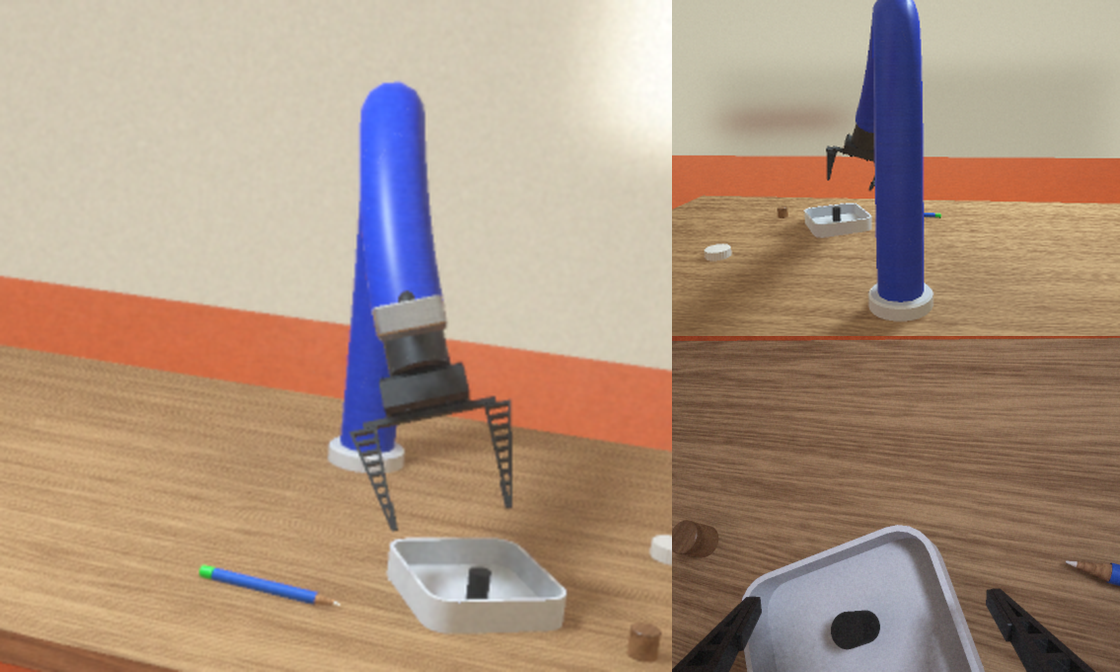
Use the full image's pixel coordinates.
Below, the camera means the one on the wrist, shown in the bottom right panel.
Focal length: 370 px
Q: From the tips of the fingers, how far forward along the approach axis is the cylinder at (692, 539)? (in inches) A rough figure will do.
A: 4 inches
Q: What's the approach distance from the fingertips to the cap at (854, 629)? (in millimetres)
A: 39 millimetres
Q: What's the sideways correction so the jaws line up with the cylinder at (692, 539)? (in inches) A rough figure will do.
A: 5 inches to the left
